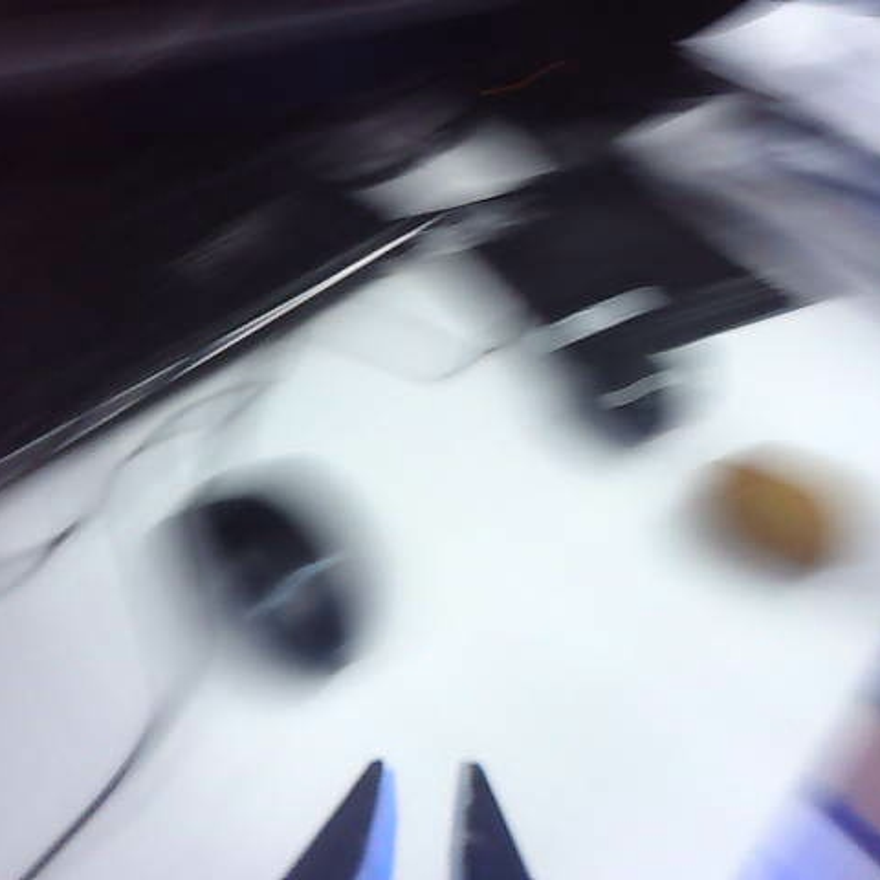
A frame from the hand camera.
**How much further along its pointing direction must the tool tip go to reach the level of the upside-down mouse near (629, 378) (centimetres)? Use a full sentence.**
Measured along the approach axis, the fingertips are short of the upside-down mouse near (629, 378) by 35.0 centimeters.

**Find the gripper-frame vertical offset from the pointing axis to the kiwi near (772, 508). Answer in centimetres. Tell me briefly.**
You'd move 15.2 centimeters down.

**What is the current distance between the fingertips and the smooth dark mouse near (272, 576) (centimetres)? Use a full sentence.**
The distance separating the smooth dark mouse near (272, 576) from the fingertips is 27.5 centimeters.

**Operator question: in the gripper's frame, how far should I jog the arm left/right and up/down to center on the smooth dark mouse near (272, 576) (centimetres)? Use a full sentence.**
It's 9.2 centimeters left and 14.2 centimeters down in the gripper's frame.

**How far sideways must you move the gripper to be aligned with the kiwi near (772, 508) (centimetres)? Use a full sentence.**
The side-to-side move that centers the gripper on the kiwi near (772, 508) is 13.9 centimeters right.

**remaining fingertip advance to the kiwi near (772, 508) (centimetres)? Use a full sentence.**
Moving straight along its axis, the tool tip reaches the level of the kiwi near (772, 508) after 28.5 centimeters.

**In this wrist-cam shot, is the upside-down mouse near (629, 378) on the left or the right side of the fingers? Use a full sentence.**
The lateral correction needed for the upside-down mouse near (629, 378) is to the right.

